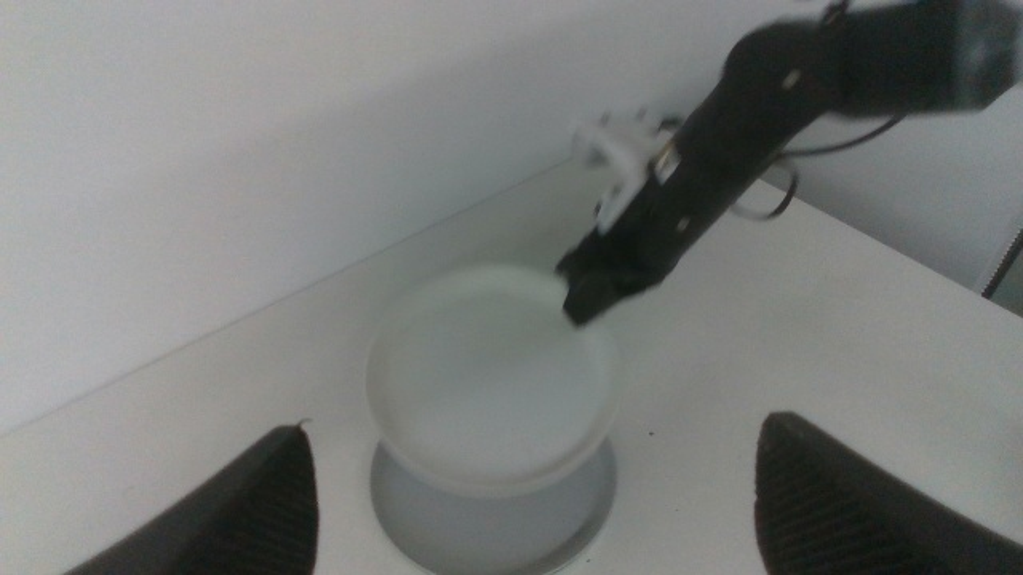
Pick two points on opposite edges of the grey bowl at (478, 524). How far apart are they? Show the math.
Real size ~ 17.3 cm
Edges: (376, 513), (611, 506)
Apparent size = sqrt((611 - 376)**2 + (513 - 506)**2) = 235 px
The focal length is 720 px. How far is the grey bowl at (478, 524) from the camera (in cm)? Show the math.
Depth = focal length * real size / apparent size = 720 * 17.3 / 235 = 53.0 cm
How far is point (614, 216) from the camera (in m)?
0.47
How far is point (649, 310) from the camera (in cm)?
69.1
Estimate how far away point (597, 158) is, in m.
0.49
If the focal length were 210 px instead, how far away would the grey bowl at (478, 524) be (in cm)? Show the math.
Depth = focal length * real size / apparent size = 210 * 17.3 / 235 = 15.5 cm
